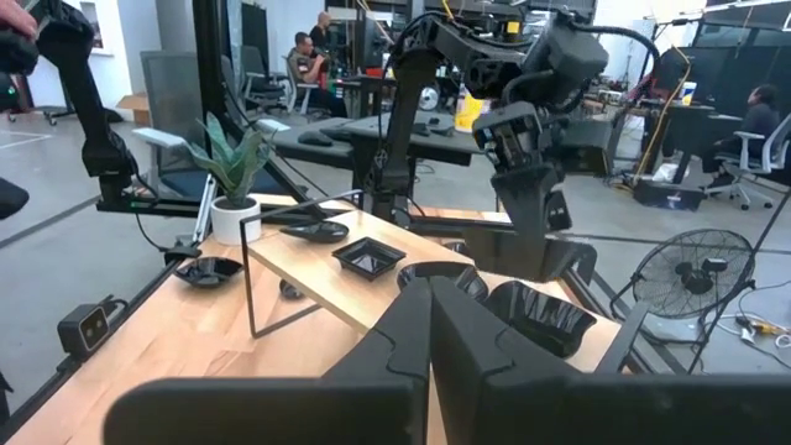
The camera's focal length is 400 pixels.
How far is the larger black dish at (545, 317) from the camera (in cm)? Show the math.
True span ≈ 8.7 cm
Edges: (496, 287), (581, 340)
Span in the image = √((581 − 496)² + (340 − 287)²) = 100 px
Distance = focal length × true span / span in the image = 400 × 8.7 / 100 = 34.8 cm
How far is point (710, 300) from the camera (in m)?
1.897
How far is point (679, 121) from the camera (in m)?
3.562
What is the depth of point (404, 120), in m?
0.773
